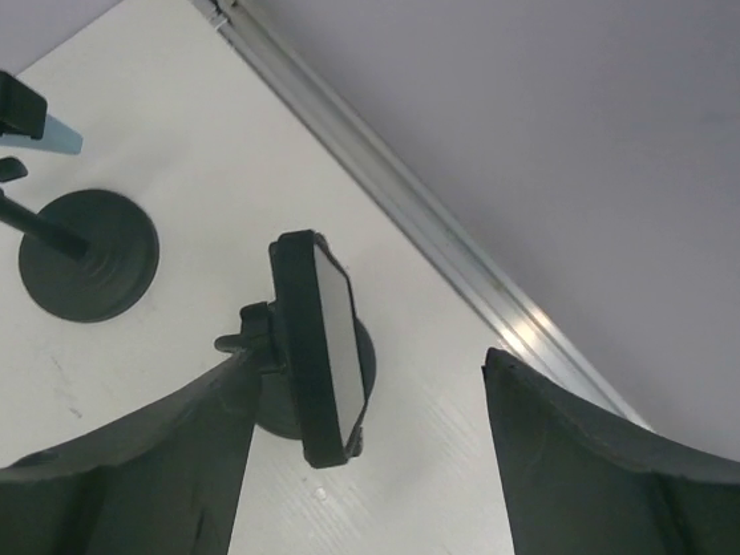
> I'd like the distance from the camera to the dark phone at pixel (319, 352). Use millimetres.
Roughly 164 millimetres from the viewpoint.
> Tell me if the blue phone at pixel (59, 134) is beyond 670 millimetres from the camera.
no
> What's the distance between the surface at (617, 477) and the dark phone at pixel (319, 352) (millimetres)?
It comes to 110 millimetres.
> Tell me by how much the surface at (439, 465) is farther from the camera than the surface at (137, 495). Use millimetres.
Roughly 314 millimetres farther from the camera.
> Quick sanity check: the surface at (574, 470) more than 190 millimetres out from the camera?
no
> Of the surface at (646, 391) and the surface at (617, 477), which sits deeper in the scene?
I think the surface at (646, 391).
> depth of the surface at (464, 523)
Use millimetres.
I'd say 375 millimetres.
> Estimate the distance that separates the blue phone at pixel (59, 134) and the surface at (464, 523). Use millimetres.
Roughly 375 millimetres.
